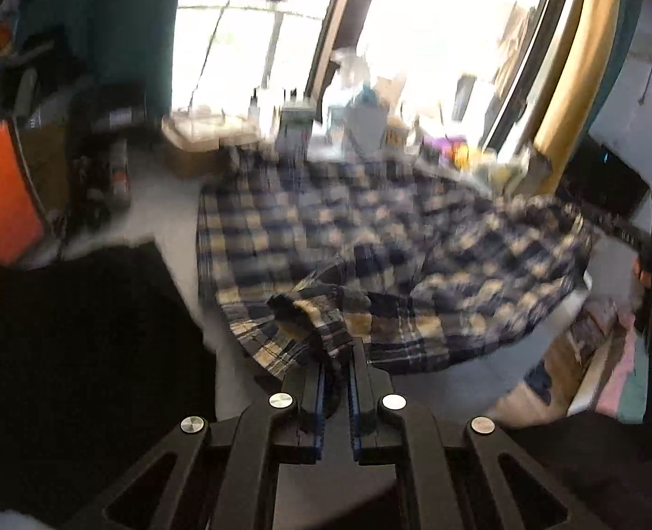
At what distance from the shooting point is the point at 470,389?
223 millimetres

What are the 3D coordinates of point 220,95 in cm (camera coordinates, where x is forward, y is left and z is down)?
(160.2, 72.9, -115.9)

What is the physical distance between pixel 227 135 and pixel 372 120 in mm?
286

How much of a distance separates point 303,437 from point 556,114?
3.478ft

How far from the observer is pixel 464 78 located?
1.50 m

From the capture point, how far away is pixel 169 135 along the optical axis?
0.32 m

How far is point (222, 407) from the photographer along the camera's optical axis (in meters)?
0.17

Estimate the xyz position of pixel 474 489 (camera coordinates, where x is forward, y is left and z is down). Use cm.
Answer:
(4.2, -3.3, 5.0)

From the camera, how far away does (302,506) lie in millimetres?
136

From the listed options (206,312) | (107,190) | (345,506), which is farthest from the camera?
(107,190)

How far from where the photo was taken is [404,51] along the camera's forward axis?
1723mm

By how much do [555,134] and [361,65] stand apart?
684mm

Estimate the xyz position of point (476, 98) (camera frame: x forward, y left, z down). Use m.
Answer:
(1.479, -0.995, -1.131)

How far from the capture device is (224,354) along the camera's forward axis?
0.643 feet

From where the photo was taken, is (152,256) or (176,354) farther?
(152,256)

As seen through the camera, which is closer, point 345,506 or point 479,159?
point 345,506

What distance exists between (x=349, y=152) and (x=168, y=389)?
511 millimetres

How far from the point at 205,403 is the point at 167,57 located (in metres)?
0.47

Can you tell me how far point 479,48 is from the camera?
4.038 feet

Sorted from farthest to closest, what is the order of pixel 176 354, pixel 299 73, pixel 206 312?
pixel 299 73 → pixel 206 312 → pixel 176 354

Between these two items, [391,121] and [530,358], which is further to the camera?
[391,121]

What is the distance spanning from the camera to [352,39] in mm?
480

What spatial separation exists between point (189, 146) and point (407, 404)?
0.39 m
